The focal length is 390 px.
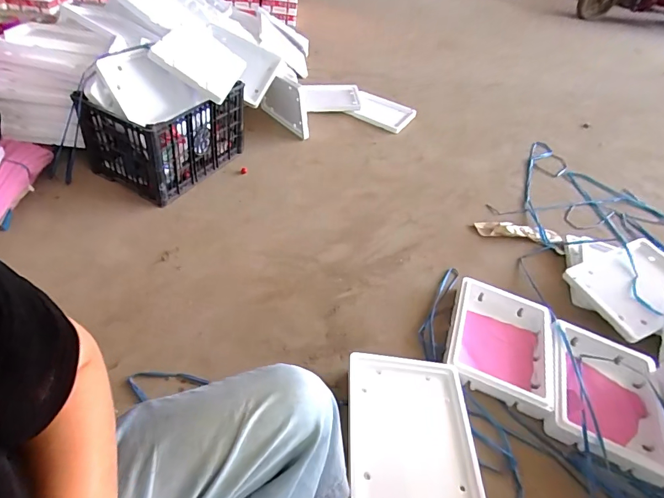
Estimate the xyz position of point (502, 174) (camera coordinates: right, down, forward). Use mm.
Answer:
(761, -337, 1814)

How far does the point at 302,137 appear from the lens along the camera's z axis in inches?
69.48

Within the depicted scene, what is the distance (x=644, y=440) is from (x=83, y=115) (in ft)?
5.86

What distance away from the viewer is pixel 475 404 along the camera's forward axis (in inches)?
39.66

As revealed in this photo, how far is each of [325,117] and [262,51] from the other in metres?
0.45

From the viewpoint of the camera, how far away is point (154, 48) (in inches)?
48.13

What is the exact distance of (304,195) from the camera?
4.937 ft

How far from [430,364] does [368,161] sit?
98.4cm

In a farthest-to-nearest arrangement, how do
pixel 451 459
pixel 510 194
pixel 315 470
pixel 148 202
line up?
pixel 510 194 > pixel 148 202 > pixel 451 459 > pixel 315 470

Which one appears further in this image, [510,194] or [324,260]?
[510,194]

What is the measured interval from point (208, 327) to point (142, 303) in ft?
0.65

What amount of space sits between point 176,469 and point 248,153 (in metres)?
1.34

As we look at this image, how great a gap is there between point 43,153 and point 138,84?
403 millimetres

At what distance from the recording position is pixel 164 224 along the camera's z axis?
1252 mm

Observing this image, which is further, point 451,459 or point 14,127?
point 14,127

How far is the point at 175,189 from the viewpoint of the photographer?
4.355 ft

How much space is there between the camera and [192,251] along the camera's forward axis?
1.19 meters

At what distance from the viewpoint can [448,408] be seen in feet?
3.00

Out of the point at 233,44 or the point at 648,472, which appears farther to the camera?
the point at 233,44

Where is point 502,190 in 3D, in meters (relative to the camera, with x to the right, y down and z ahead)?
(0.713, -0.247, 1.706)

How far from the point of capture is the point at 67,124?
49.33 inches

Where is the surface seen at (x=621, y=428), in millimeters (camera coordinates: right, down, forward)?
(703, 436, 1003)

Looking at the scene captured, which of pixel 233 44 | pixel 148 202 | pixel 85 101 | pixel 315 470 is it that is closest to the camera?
pixel 315 470
